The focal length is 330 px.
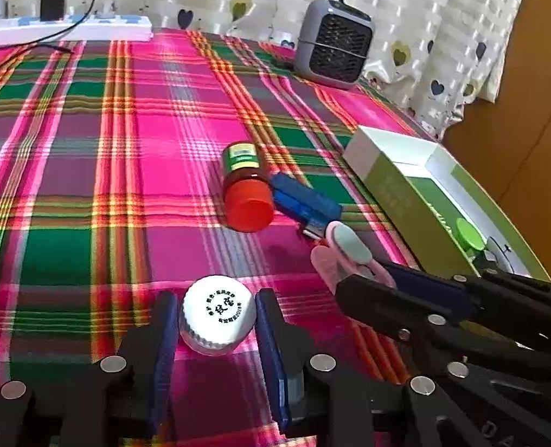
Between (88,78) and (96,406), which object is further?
(88,78)

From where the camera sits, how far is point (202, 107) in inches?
11.75

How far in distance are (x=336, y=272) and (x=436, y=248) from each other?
0.382 ft

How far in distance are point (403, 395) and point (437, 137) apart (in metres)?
1.180

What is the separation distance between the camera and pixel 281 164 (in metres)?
0.271

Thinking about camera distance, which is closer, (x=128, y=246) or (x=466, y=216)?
(x=128, y=246)

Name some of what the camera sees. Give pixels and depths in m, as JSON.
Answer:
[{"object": "white-capped bottle", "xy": [218, 313], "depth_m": 0.112}]

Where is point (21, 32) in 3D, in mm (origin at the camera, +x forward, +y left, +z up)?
(300, 331, 266)

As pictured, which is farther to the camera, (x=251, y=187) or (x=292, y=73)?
(x=292, y=73)

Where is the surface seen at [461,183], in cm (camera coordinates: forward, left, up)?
(34.0, -21.6, 4.3)

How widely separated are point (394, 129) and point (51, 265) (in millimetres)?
448

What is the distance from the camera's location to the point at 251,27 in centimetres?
67.1

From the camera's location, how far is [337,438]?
5.7cm

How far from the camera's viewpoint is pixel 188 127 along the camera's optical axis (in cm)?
26.5

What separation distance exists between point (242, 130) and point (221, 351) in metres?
0.220

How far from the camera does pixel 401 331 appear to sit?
11.6 cm

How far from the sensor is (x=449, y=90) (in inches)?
36.39

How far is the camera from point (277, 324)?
0.322 feet
